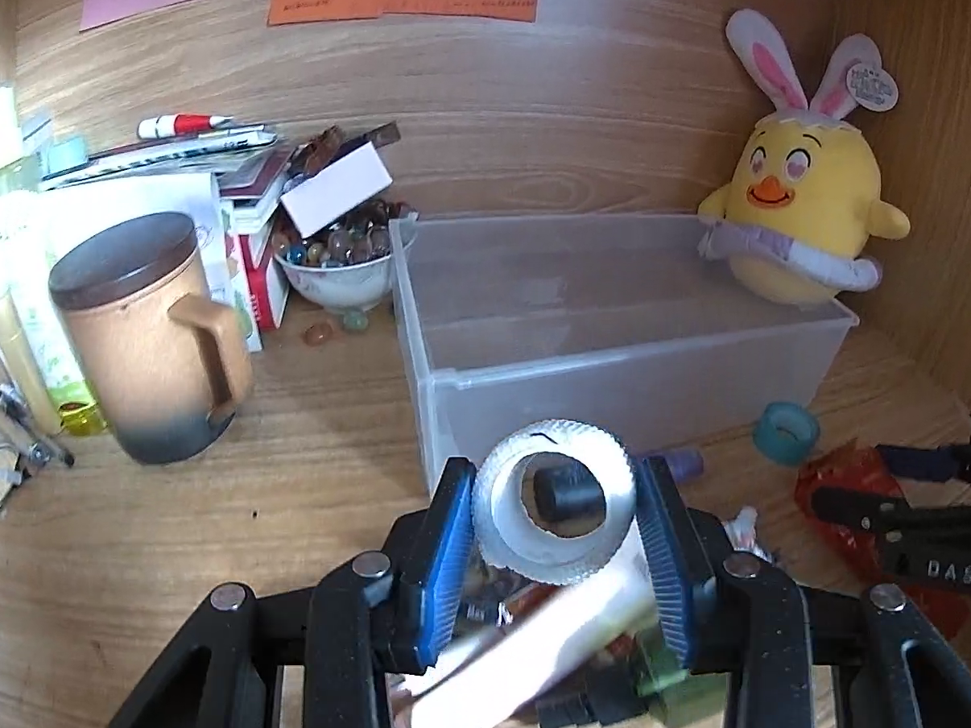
[request] From the camera's point of view, is the brown mug seen at (163, 358) or the white tape roll seen at (511, 543) farther away?
a. the white tape roll b. the brown mug
[reply] b
[request] 20 mm wide hole, the white tape roll seen at (511, 543) pass or not
a. Yes b. No
[reply] b
[request] Judging from the image, how far is the white tape roll seen at (511, 543) from the brown mug seen at (163, 358)?
a. 187 mm b. 331 mm
[reply] a
